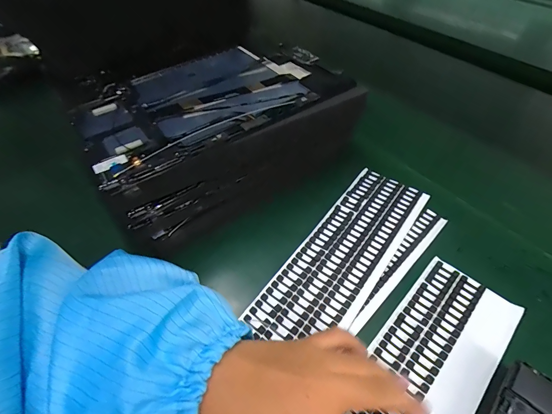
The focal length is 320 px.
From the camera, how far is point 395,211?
31.5 cm

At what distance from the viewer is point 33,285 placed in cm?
20.9

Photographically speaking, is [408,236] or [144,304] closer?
[144,304]

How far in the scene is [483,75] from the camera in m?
0.520

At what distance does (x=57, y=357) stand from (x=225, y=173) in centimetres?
17.0

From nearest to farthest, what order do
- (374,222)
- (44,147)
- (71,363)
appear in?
(71,363), (374,222), (44,147)

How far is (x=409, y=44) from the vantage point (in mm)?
506

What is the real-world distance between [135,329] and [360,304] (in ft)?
0.543

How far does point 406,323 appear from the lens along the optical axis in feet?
0.816

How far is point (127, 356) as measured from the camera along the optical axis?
171 mm

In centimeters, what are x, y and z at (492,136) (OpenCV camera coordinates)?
(36.7, -12.0, 54.7)

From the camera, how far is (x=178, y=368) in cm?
17.7

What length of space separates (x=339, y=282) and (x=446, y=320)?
8.4cm

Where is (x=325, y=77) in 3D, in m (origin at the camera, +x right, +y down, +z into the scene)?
(0.049, -0.128, 0.321)

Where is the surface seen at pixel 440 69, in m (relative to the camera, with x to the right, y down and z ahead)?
(0.267, -0.224, 0.525)

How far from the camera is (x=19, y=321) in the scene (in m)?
0.194

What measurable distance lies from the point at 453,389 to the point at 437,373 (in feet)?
0.041

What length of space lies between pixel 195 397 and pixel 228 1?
63.4 cm

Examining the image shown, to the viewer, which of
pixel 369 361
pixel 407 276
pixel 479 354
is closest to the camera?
pixel 369 361

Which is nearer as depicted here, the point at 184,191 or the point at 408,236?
the point at 184,191

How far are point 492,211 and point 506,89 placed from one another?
1.050ft

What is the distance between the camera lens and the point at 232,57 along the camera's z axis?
35.2 cm

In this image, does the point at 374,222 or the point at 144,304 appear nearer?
the point at 144,304
